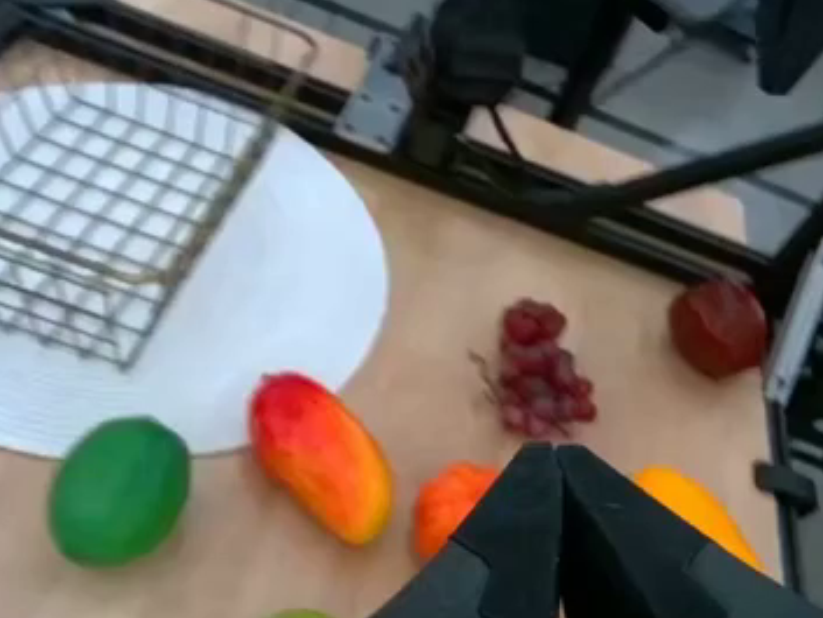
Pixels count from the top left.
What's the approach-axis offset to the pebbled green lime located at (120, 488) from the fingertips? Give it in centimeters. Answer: Roughly 24.2 cm
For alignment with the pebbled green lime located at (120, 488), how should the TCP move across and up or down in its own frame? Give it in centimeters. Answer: 19.8 cm to the left, 14.7 cm down
